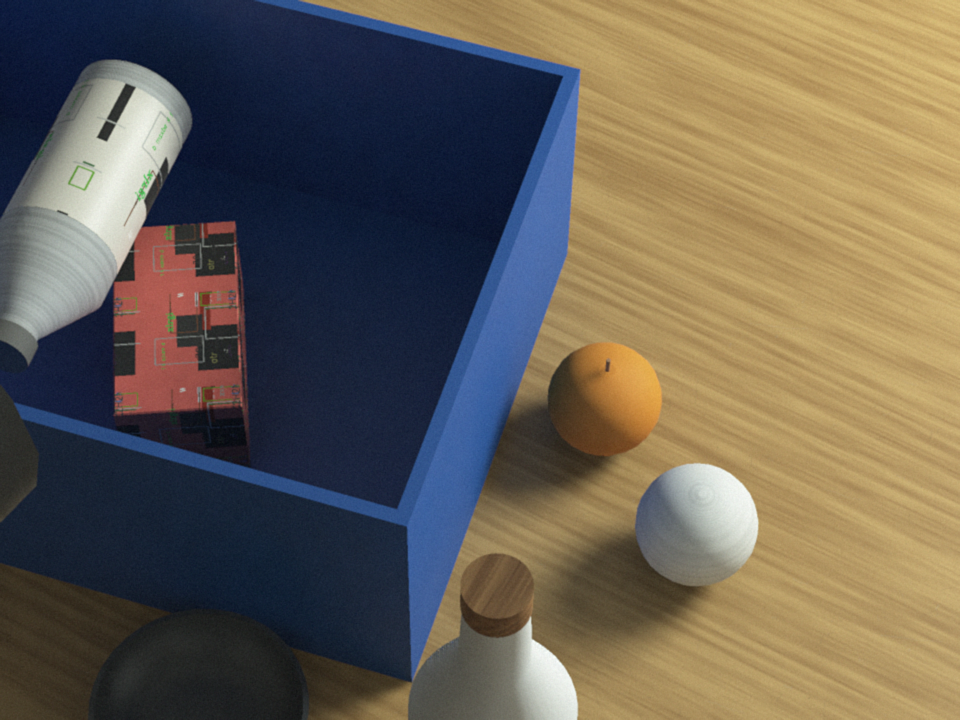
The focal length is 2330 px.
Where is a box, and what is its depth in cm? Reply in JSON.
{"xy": [182, 341], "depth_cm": 129.1}
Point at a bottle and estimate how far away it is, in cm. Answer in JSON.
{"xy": [84, 201], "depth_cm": 126.2}
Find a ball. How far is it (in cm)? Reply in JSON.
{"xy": [696, 524], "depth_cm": 123.8}
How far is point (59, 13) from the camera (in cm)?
136.1
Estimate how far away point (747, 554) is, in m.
1.257
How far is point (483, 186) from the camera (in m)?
1.371
